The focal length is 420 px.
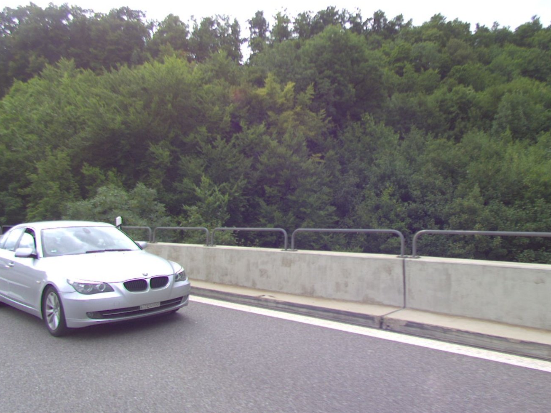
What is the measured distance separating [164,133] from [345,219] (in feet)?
50.2

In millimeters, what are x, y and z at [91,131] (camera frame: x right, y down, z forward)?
(-12744, -5029, 30101)

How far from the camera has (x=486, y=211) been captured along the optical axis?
28.0 metres

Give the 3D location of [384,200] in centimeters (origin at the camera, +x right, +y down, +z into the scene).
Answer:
(902, -50, 3415)

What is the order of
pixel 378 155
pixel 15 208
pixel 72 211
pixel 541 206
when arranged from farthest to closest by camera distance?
1. pixel 378 155
2. pixel 15 208
3. pixel 541 206
4. pixel 72 211

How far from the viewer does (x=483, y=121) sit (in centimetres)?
5458

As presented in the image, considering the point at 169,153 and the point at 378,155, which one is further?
the point at 378,155

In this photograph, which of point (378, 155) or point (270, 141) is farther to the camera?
point (378, 155)

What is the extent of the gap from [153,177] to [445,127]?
40.9 metres

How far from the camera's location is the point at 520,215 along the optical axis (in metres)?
25.8

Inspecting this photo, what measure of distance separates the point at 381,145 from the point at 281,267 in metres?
36.1

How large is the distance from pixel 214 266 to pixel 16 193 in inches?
1147

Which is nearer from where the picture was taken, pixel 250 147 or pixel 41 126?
pixel 250 147

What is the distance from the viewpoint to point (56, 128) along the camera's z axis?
33.5 meters

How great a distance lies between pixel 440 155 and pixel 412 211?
256 inches

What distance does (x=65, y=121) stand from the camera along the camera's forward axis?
3255 cm

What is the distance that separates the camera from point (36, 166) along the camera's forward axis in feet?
103

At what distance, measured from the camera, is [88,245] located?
8580mm

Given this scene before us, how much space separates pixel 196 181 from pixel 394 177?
17.3 m

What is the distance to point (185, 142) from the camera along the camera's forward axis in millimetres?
30794

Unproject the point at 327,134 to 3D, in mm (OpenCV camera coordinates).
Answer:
(5520, -7381, 44310)

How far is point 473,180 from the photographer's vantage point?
30433 millimetres

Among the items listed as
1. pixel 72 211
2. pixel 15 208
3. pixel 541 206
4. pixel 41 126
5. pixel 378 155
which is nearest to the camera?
pixel 72 211
